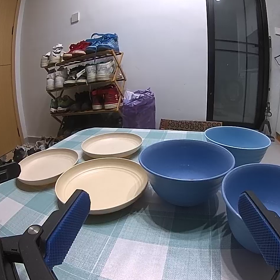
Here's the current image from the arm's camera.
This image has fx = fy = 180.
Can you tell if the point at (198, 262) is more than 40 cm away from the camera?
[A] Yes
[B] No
[B] No
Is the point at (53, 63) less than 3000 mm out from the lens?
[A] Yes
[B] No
[A] Yes
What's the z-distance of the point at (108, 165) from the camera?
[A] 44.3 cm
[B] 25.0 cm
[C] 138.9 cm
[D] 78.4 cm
[A] 44.3 cm
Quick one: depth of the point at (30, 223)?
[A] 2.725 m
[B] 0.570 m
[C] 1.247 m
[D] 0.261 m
[D] 0.261 m
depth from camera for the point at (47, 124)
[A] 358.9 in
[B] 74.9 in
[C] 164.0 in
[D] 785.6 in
[B] 74.9 in
